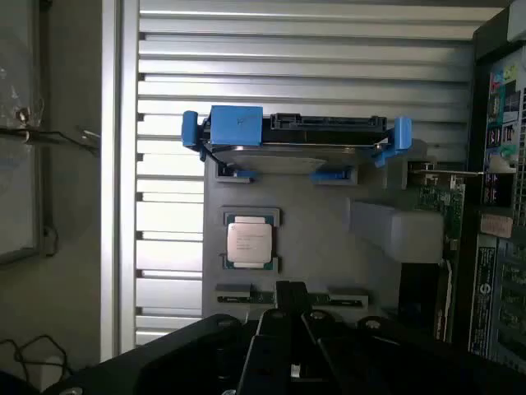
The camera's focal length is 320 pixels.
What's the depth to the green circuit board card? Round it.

25 cm

